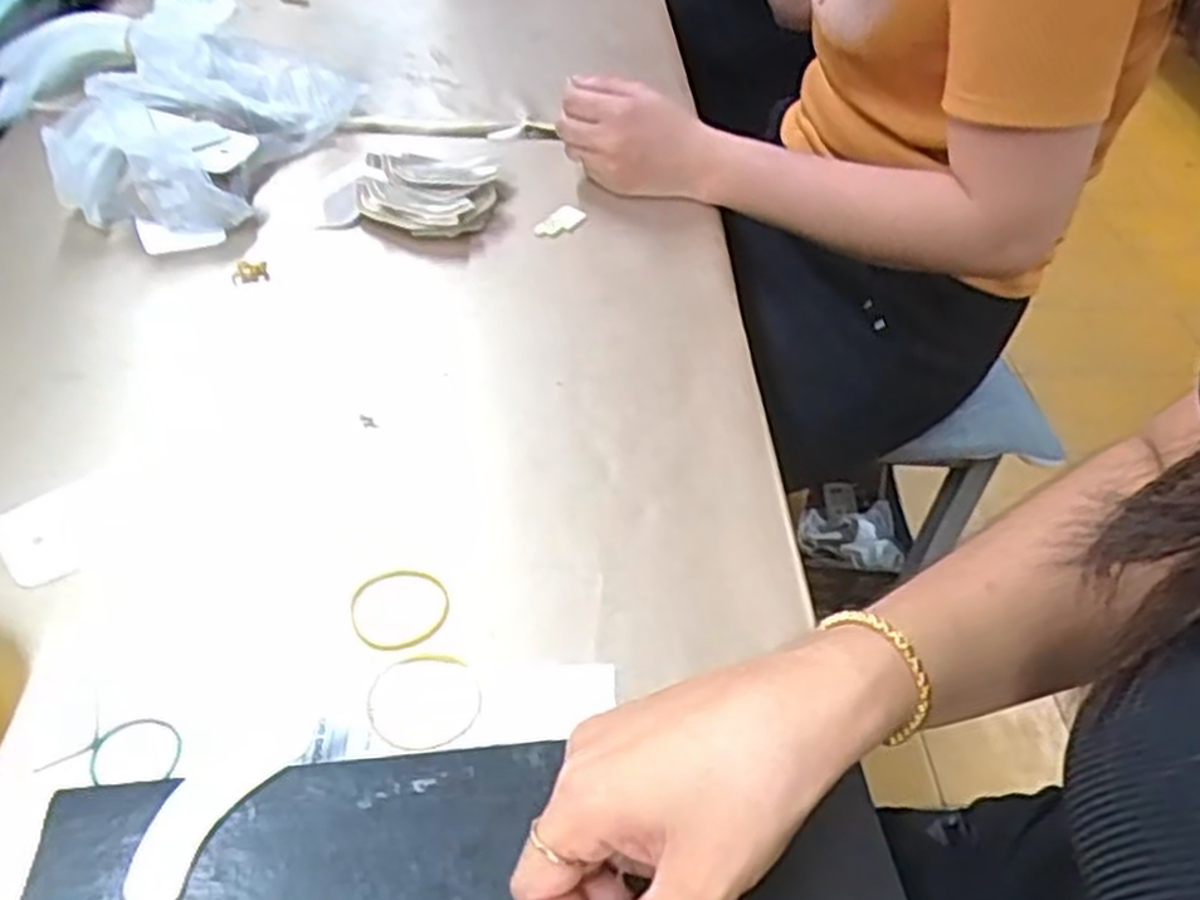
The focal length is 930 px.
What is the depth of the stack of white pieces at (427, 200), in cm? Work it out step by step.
Opposite edges: (355, 190), (497, 202)
True size ≈ 9.9 cm
Size in pixels = √((497 - 355)² + (202 - 190)²) = 143 px
Depth = focal length × true size / size in pixels = 930 × 9.9 / 143 = 64.4 cm
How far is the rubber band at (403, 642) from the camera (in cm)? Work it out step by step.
Opposite edges: (348, 610), (450, 610)
True size ≈ 4.7 cm
Size in pixels = 450 - 348 = 102 px
Depth = focal length × true size / size in pixels = 930 × 4.7 / 102 = 42.9 cm
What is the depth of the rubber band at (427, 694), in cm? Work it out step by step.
Opposite edges: (365, 701), (482, 701)
True size ≈ 5.0 cm
Size in pixels = 482 - 365 = 117 px
Depth = focal length × true size / size in pixels = 930 × 5.0 / 117 = 39.7 cm
